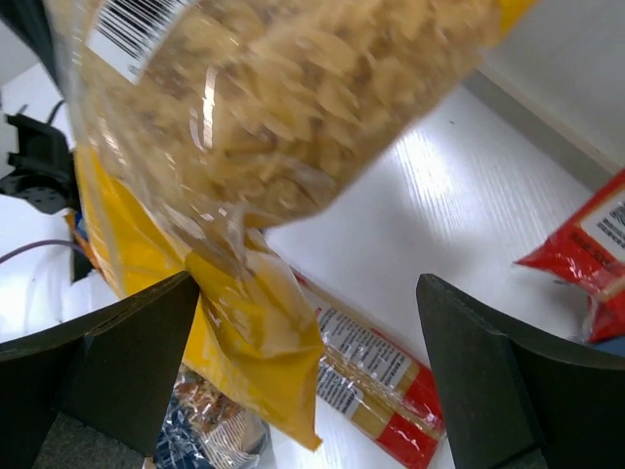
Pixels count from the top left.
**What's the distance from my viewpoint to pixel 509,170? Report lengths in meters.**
0.357 m

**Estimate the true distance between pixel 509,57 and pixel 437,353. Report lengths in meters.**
0.285 m

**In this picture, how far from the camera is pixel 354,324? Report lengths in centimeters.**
36.0 cm

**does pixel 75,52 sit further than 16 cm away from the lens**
no

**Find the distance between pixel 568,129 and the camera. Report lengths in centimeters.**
28.7 cm

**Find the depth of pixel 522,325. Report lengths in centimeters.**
9.2 cm

